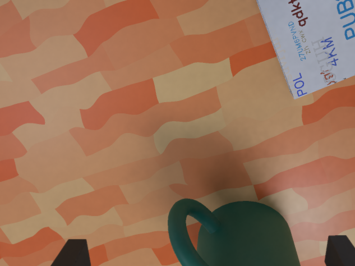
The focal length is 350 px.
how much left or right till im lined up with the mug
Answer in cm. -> Right: 1.5 cm
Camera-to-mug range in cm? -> 20.4 cm
